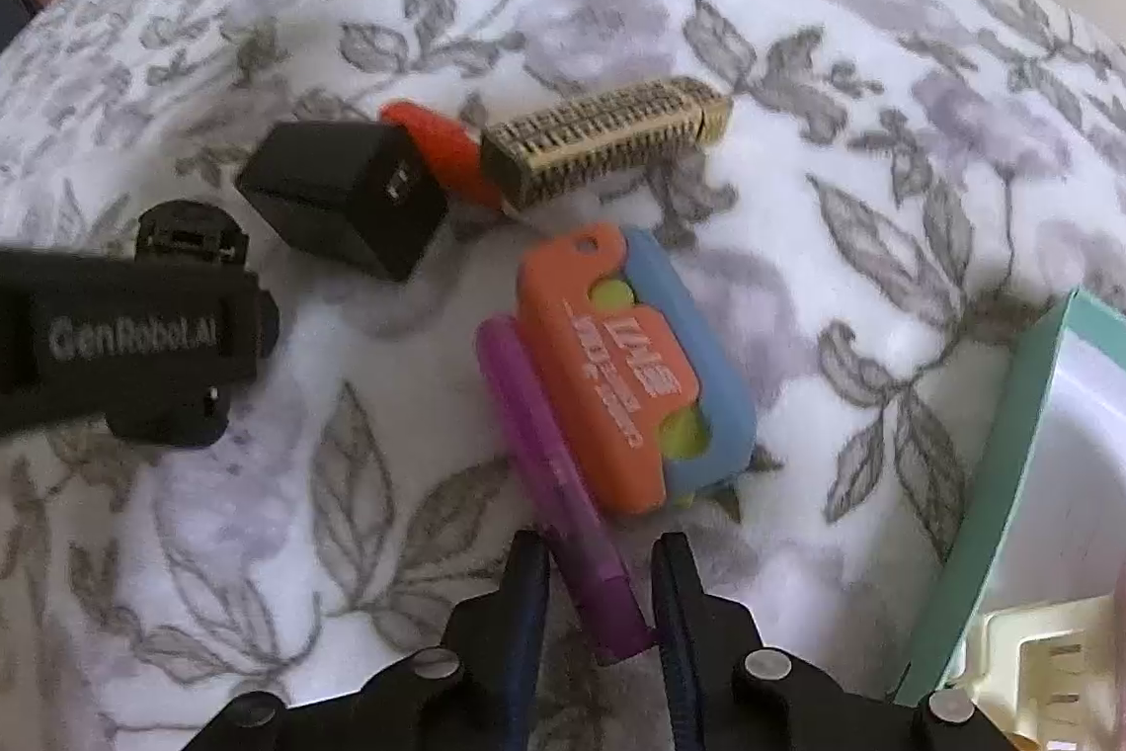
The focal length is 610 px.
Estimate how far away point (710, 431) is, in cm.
13.0
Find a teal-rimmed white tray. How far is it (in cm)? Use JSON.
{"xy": [1015, 444], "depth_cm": 11.7}
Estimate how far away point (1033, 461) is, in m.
0.134
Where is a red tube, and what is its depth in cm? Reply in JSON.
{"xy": [439, 141], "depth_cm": 16.0}
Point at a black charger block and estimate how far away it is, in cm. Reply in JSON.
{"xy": [346, 198], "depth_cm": 13.6}
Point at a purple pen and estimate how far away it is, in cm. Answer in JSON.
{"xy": [557, 472], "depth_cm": 13.1}
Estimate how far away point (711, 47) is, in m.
0.197
